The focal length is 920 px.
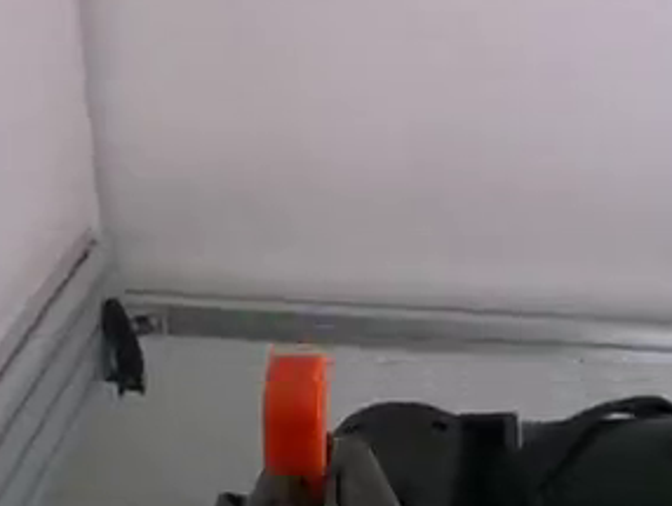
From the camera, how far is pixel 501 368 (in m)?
0.985

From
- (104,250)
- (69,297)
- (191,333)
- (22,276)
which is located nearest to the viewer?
(22,276)

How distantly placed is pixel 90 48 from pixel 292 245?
29.5 cm

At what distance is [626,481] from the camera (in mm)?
286

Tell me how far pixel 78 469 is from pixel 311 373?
34.03 inches

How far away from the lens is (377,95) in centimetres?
90.6

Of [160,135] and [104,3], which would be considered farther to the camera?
[160,135]

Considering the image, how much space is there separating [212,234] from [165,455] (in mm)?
240

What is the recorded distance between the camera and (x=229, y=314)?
99.8 centimetres

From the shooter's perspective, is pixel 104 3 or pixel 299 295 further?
pixel 299 295

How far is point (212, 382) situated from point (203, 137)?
254mm

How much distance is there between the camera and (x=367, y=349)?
1.000m

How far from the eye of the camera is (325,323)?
994 millimetres

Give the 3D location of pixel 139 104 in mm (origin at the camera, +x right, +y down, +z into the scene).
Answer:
(-203, -153, 933)

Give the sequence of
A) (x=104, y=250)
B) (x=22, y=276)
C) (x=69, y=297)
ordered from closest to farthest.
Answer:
(x=22, y=276) < (x=69, y=297) < (x=104, y=250)

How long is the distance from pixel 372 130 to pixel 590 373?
340 mm

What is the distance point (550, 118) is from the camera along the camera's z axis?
0.898m

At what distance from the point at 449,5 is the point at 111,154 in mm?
384

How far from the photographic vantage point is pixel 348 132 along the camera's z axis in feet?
3.040

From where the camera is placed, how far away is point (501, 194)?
94.1cm

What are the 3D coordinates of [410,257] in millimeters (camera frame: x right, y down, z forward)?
(78, 3, 986)

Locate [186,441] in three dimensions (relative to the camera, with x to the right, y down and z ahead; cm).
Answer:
(-14.4, 17.9, 90.1)
